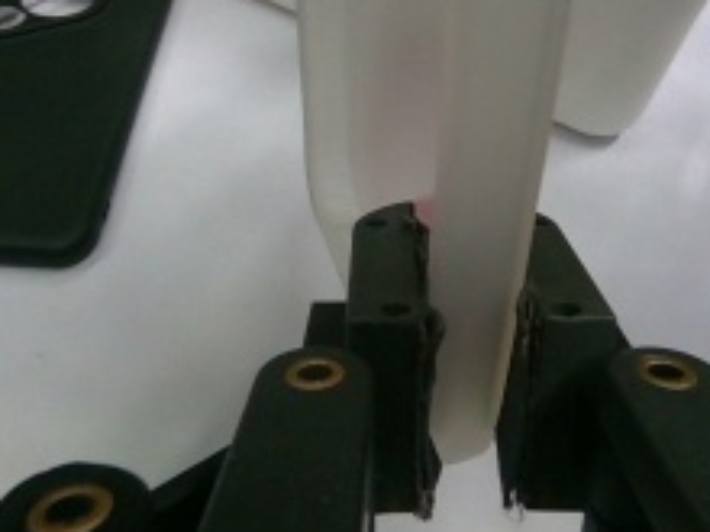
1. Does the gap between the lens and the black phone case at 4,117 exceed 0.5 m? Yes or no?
No.
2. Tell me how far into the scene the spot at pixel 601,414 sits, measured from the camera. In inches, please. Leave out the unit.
2.9
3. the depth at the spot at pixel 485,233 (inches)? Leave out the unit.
2.9
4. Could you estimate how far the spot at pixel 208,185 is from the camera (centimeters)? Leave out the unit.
24.6
